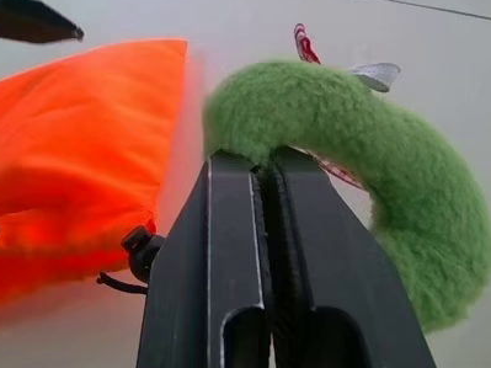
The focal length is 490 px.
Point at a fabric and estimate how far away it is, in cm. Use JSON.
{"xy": [433, 229], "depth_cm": 9.3}
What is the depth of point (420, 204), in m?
0.095
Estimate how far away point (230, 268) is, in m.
0.062
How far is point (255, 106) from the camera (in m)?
0.092
